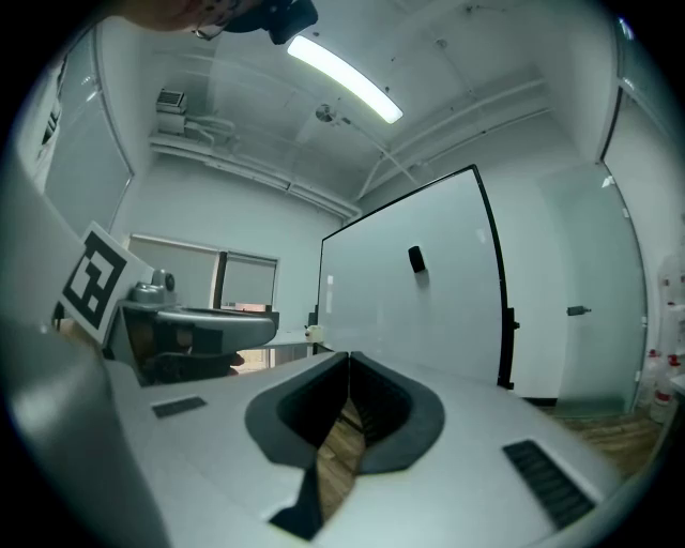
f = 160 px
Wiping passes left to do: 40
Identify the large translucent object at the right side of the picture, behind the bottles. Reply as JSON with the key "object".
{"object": "frosted glass door"}
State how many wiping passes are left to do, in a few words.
40 wiping passes
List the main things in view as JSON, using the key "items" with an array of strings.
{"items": ["whiteboard", "black eraser", "ceiling light", "glass door", "window blinds", "black-and-white marker card", "gripper jaws", "plastic bottles", "ceiling pipes", "wooden floor"]}
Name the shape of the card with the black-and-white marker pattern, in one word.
Square
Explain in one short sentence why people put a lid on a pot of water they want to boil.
A lid traps heat so the water boils faster.
I'd like to know the distance between the spot at pixel (343, 164) and the eraser at (416, 259). Report lengths in centimeters. Answer in JSON.
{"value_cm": 267}
